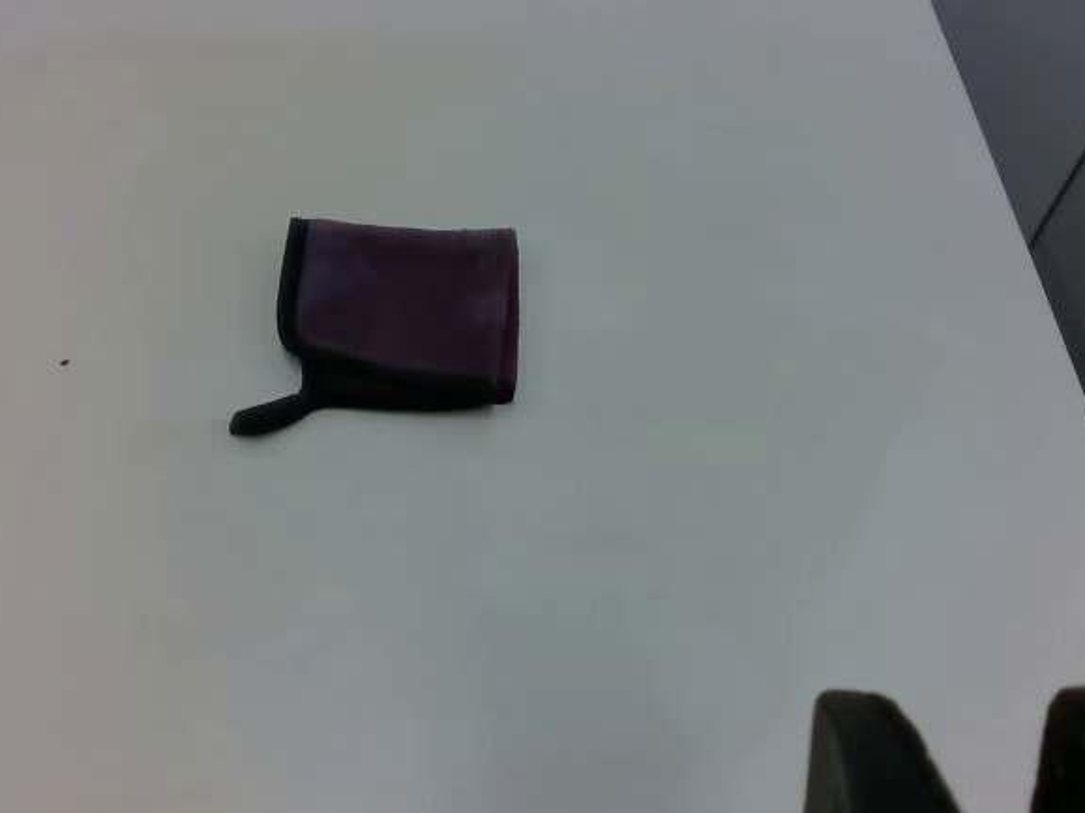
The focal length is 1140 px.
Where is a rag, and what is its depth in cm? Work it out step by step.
Position in the image: (400, 313)
Endpoints: (278, 327), (518, 327)
Size in pixels = 518 - 278 = 240 px
Real size ≈ 11.9 cm
Distance = focal length * real size / size in pixels = 1140 * 11.9 / 240 = 56.5 cm
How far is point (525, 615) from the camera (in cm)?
50.7
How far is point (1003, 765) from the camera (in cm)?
48.5
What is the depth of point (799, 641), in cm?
50.9
